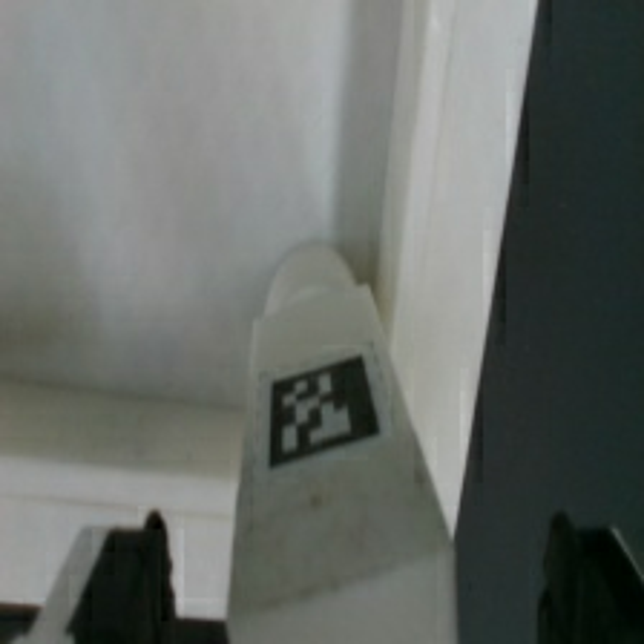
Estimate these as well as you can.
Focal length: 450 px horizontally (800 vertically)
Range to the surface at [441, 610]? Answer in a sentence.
The camera is separated from the surface at [441, 610] by 6.6 centimeters.
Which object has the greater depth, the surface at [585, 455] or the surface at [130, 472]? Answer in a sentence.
For the surface at [585, 455] versus the surface at [130, 472], the deeper object is the surface at [585, 455].
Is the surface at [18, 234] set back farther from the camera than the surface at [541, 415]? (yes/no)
no
